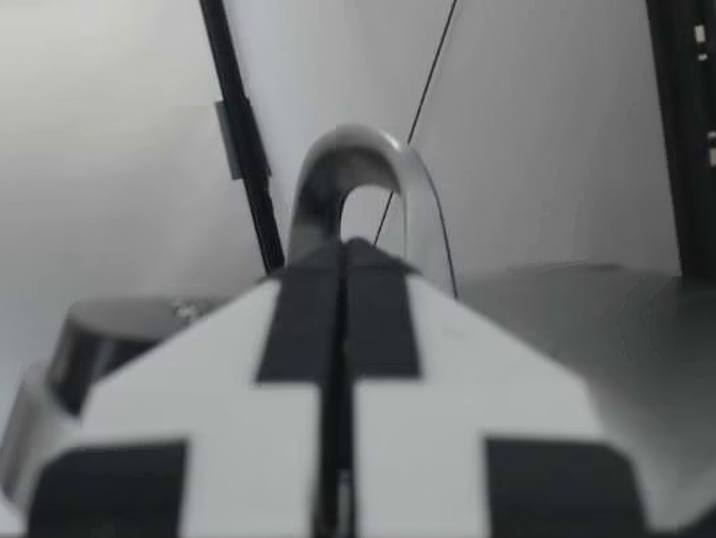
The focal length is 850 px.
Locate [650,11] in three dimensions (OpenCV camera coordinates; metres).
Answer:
(0.128, -0.113, 0.375)

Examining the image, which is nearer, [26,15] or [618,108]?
[618,108]

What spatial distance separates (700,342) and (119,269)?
2.431 ft

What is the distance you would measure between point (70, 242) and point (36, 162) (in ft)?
0.304

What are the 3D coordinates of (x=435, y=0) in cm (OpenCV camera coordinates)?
(5.0, -17.2, 54.7)

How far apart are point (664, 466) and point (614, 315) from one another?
113 mm

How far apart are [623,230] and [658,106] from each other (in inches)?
2.93

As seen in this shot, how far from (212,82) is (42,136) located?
19.1 cm

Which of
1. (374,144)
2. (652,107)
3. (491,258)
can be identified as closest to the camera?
(374,144)

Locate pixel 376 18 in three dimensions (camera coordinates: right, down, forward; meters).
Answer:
(0.013, -0.180, 0.609)

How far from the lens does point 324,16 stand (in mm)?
672

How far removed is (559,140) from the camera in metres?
0.487

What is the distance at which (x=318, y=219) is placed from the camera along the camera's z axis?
33.4cm

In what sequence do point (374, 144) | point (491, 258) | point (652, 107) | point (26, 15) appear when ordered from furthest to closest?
point (26, 15) → point (491, 258) → point (652, 107) → point (374, 144)

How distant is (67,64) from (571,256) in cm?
59.5

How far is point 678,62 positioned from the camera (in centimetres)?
36.9

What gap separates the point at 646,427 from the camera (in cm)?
24.4

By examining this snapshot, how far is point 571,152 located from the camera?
1.578ft

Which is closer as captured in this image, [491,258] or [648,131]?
[648,131]

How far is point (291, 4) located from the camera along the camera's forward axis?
2.336 ft

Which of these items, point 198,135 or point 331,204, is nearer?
point 331,204

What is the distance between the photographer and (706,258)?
1.238 ft

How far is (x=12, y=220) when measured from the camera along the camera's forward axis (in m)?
0.910
